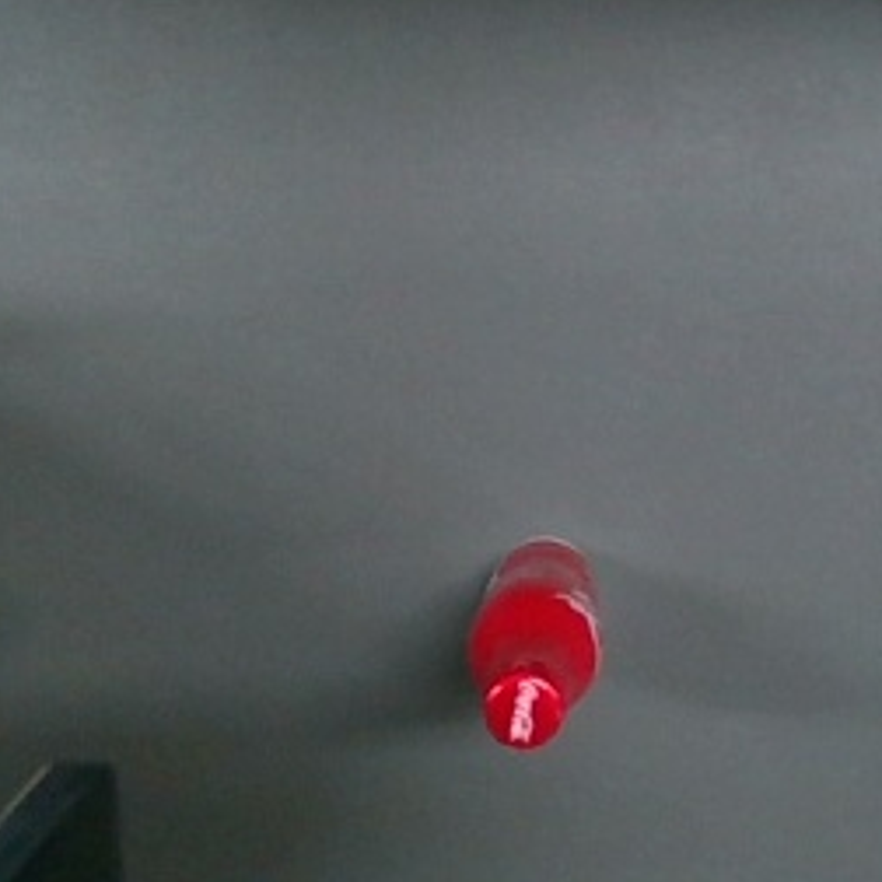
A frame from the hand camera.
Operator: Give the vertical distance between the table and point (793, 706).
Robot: about 0 millimetres
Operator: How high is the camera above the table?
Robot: about 643 millimetres
